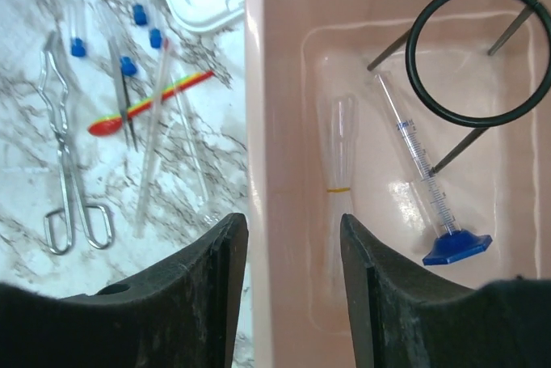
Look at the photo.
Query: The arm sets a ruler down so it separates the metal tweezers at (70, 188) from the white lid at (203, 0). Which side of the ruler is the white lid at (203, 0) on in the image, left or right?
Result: Right
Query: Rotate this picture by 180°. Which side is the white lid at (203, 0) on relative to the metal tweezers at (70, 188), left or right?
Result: Left
